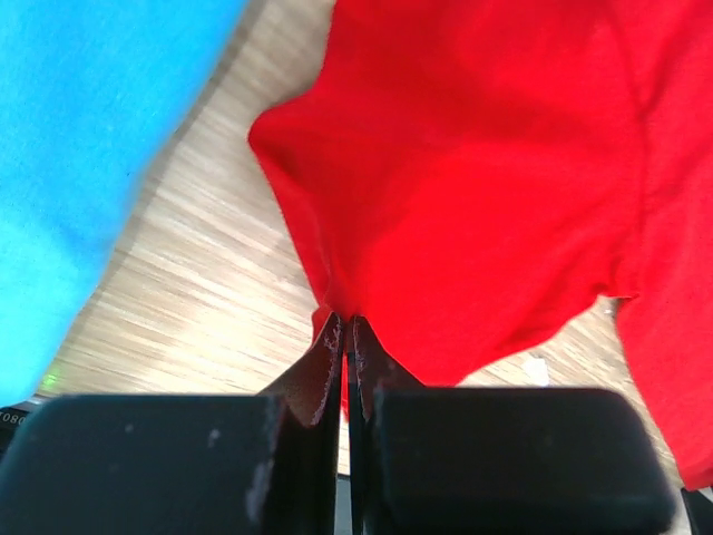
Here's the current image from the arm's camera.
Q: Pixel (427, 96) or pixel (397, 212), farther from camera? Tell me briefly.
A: Measured from the camera, the farther of pixel (427, 96) and pixel (397, 212) is pixel (397, 212).
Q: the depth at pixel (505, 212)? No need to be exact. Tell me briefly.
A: Pixel (505, 212) is at a depth of 0.17 m.
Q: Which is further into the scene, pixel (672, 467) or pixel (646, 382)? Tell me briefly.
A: For pixel (672, 467) versus pixel (646, 382), the deeper object is pixel (672, 467).
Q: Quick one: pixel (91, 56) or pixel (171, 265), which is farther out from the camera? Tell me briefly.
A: From the camera's viewpoint, the farther of pixel (171, 265) and pixel (91, 56) is pixel (171, 265).
